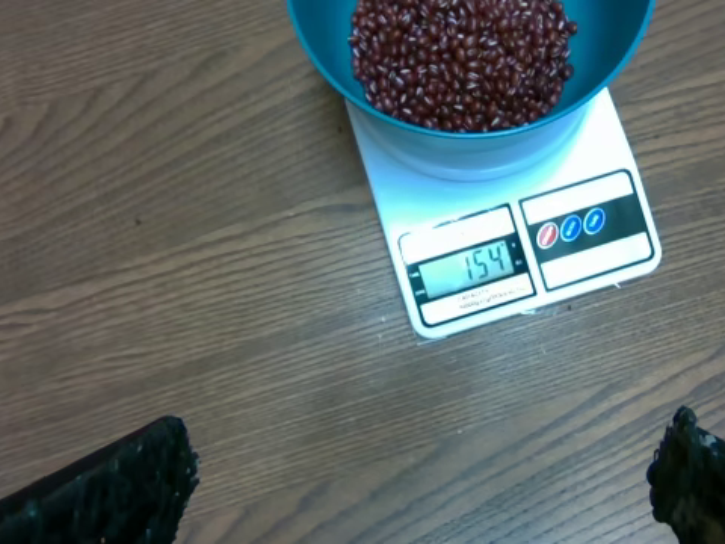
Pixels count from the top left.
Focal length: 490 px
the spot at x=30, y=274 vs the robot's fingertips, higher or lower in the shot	higher
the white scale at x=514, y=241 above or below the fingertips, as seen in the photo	above
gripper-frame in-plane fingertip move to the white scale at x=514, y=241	right 47 mm / down 36 mm
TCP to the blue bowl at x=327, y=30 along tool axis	206 mm
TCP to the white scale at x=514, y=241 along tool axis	192 mm
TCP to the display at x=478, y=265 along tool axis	186 mm
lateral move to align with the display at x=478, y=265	right 26 mm
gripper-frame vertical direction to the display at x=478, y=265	down
